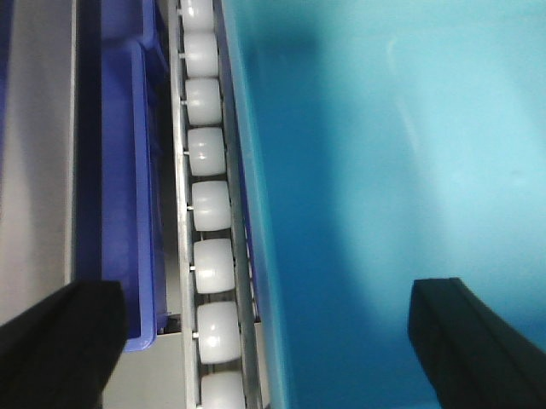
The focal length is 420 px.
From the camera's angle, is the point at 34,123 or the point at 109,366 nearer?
the point at 109,366

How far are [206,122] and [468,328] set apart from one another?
0.21m

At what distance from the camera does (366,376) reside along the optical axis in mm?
229

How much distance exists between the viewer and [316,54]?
0.917ft

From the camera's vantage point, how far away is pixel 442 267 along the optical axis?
9.63 inches

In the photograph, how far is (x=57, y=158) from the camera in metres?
0.24

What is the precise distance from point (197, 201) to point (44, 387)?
183 millimetres

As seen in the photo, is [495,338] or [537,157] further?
[537,157]

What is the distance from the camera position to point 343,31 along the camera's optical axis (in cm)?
27.4

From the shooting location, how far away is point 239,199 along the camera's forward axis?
25.2 cm

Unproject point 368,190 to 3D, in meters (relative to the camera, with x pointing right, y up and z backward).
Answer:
(0.064, -0.003, -0.255)

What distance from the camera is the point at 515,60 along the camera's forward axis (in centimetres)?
28.1

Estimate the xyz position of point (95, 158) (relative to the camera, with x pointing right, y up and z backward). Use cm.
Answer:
(-10.2, 1.7, -25.8)

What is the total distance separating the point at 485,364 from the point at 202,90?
0.23 m

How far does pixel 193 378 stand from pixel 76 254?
0.09 meters

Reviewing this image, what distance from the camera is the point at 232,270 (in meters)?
0.24

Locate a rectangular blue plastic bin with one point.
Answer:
(129, 170)
